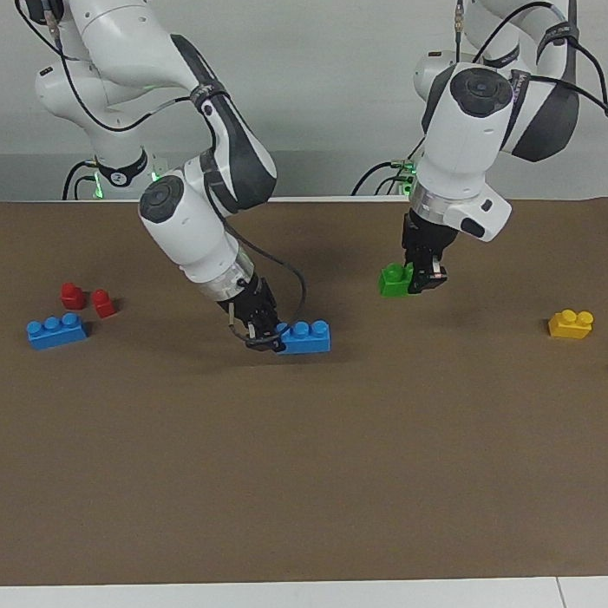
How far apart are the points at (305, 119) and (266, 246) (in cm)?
82.3
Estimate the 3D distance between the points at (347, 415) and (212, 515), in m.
0.281
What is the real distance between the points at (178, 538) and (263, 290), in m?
0.402
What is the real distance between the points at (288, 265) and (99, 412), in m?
0.473
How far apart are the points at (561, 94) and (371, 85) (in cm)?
116.6
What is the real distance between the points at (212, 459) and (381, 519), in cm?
28.9
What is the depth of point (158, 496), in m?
0.852
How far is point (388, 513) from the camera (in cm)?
84.2
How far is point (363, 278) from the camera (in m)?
1.115
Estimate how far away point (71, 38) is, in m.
0.968
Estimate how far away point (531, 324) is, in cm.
104.9
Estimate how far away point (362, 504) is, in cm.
85.0
